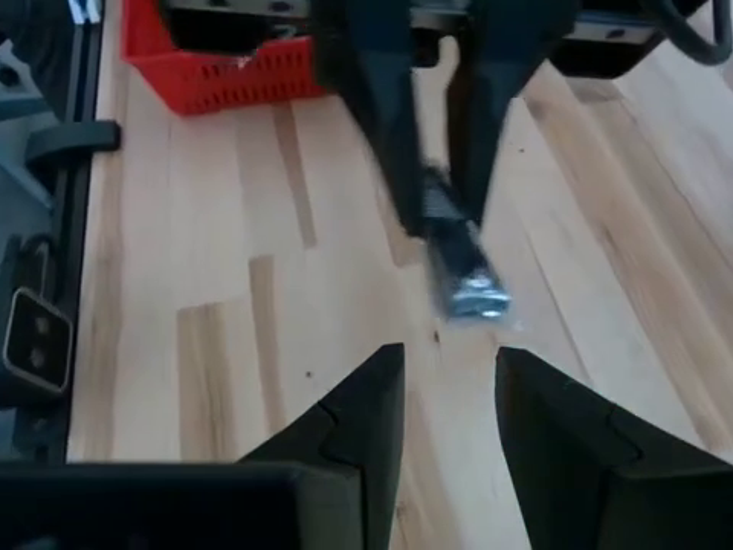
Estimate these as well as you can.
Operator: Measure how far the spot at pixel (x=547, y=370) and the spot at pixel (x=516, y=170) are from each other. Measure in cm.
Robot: About 28.4 cm
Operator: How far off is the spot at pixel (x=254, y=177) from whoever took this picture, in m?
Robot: About 0.347 m
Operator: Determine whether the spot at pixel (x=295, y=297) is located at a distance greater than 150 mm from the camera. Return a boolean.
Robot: True
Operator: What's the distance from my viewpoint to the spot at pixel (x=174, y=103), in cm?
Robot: About 36.4 cm
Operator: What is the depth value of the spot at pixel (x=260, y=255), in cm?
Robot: About 31.5 cm
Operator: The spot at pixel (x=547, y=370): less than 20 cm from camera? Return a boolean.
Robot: True
